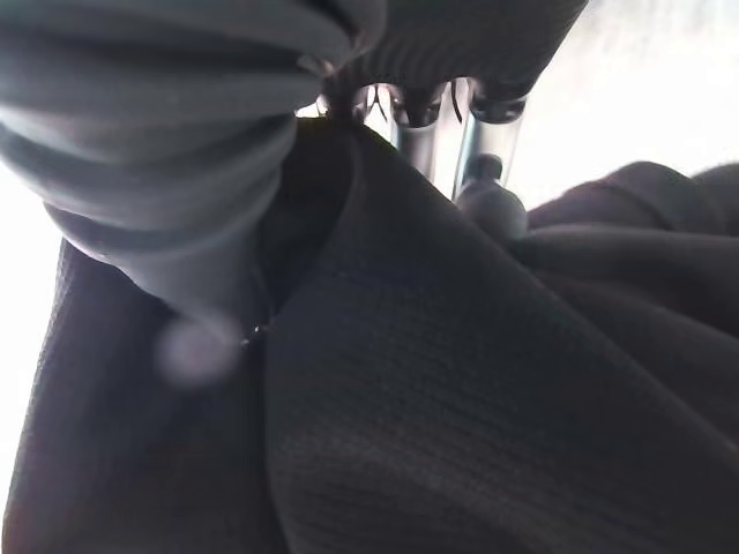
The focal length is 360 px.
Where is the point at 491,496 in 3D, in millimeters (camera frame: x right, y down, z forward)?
(22, 33, 59)

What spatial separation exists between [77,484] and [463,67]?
0.111 m

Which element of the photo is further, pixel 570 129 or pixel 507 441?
pixel 570 129

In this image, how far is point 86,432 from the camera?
2.51 inches

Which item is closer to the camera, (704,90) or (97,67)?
(97,67)

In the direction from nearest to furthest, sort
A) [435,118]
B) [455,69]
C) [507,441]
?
[507,441] → [455,69] → [435,118]

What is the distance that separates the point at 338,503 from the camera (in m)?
0.064

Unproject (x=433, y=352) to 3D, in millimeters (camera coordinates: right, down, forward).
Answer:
(14, 11, 66)

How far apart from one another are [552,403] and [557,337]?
12 mm

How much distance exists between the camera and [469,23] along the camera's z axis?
6.8 cm

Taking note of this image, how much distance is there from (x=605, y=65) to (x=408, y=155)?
760mm

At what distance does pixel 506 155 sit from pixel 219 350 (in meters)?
0.102

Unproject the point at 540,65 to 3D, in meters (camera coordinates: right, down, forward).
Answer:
(0.043, -0.053, 0.085)

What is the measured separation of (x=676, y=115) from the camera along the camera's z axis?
56.2 cm

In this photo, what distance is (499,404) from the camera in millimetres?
62

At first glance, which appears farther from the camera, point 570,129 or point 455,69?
point 570,129

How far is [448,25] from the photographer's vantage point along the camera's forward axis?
6.8 centimetres

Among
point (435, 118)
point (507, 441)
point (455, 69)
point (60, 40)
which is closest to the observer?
point (60, 40)

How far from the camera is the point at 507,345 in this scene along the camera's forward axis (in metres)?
0.066

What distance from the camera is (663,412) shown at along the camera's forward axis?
61 mm

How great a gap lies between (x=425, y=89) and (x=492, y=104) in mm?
20

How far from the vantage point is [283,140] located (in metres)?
0.056

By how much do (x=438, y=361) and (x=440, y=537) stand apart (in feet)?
0.095
